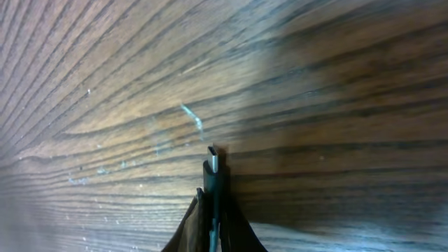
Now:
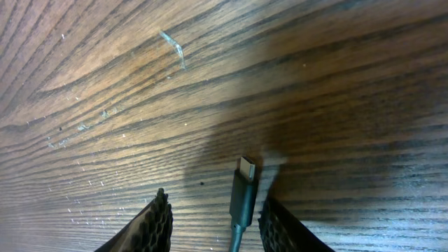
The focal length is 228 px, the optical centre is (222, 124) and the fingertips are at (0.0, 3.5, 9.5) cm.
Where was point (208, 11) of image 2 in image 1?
[229, 95]
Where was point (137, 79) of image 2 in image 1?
[156, 140]
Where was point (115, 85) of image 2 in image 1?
[135, 141]
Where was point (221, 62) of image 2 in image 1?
[238, 141]
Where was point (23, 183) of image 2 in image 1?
[42, 207]
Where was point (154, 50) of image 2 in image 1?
[174, 119]
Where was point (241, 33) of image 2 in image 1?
[260, 119]
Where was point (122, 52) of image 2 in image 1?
[143, 115]
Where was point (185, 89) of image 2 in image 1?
[203, 157]
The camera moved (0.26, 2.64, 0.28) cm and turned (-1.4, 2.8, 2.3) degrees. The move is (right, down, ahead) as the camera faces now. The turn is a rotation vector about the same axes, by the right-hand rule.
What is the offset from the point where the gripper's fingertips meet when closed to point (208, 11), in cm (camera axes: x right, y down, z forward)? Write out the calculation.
Same point in image 1: (229, 95)
Lens distortion: small
Without the rotation = (229, 95) rotated by (1.4, -2.8, -2.3) degrees = (217, 89)
Shift in y = 89 − 11 = 78 px
Pixels from centre = 89 − 124 = -35 px
Depth = (focal length × move down − pixels from centre × move ahead) ÷ shift = (228 × 2.64 − (-35) × 0.28) ÷ 78 = (601.92 − (-9.8)) ÷ 78 = 611.72 ÷ 78 = 7.8 cm
Right of the camera = (x − centre x) × depth ÷ focal length = (208 − 222) × 7.8 ÷ 228 = -0.5 cm
Down from the camera = (y − centre y) × depth ÷ focal length = (11 − 124) × 7.8 ÷ 228 = -3.9 cm
Offset = (right, down, depth) − fingertips = (-0.5, -3.9, 7.8) − (0.0, 3.5, 9.5) = (-0.5, -7.4, -1.7) cm
Between the fingers? no
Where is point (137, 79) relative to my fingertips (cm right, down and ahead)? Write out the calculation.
Same point in image 1: (156, 140)
Lens distortion: small
Without the rotation = (156, 140) rotated by (1.4, -2.8, -2.3) degrees = (144, 138)
Shift in y = 138 − 79 = 59 px
Pixels from centre = 138 − 124 = 14 px
Depth = (focal length × move down − pixels from centre × move ahead) ÷ shift = (228 × 2.64 − 14 × 0.28) ÷ 59 = (601.92 − 3.92) ÷ 59 = 598 ÷ 59 = 10.1 cm
Right of the camera = (x − centre x) × depth ÷ focal length = (137 − 222) × 10.1 ÷ 228 = -3.8 cm
Down from the camera = (y − centre y) × depth ÷ focal length = (79 − 124) × 10.1 ÷ 228 = -2.0 cm
Offset = (right, down, depth) − fingertips = (-3.8, -2.0, 10.1) − (0.0, 3.5, 9.5) = (-3.8, -5.5, 0.6) cm
Between the fingers? no
